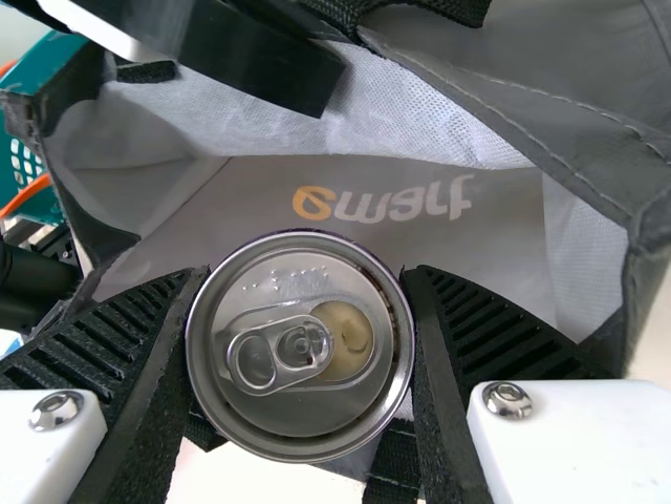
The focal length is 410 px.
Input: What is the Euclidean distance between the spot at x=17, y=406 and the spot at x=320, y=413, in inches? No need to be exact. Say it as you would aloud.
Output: Two inches.
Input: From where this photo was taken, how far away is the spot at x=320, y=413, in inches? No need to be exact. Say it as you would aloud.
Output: Four inches.
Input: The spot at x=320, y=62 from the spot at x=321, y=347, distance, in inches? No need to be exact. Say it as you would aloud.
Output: Four inches.
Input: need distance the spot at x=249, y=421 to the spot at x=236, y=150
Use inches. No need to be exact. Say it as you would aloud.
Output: Six inches.
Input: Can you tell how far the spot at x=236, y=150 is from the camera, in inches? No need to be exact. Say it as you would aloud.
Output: Eight inches.
